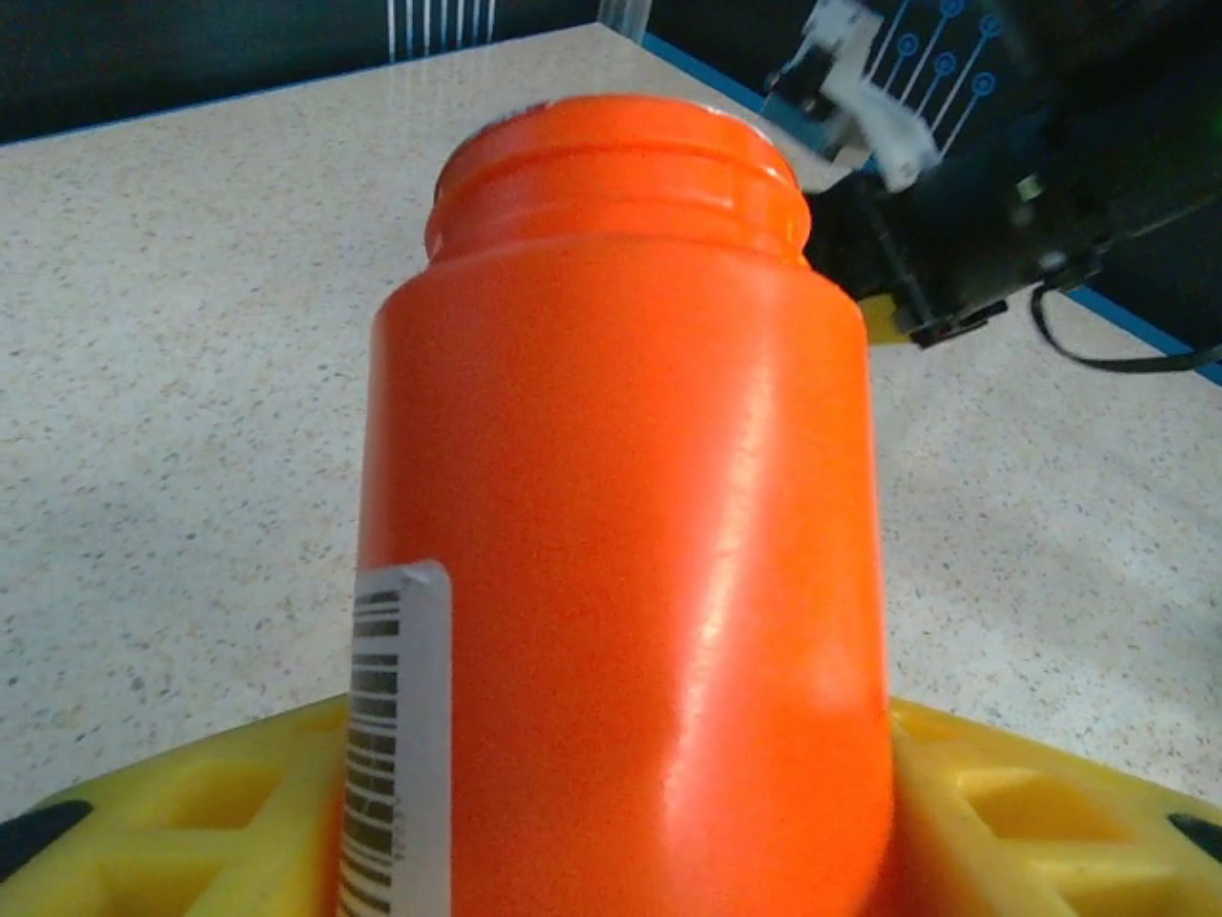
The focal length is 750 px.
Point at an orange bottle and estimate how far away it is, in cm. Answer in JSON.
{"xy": [621, 463], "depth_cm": 5.8}
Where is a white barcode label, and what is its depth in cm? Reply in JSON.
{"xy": [396, 793], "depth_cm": 5.8}
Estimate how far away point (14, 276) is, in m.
0.37
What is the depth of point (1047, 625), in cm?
36.8
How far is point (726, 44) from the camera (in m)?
0.74
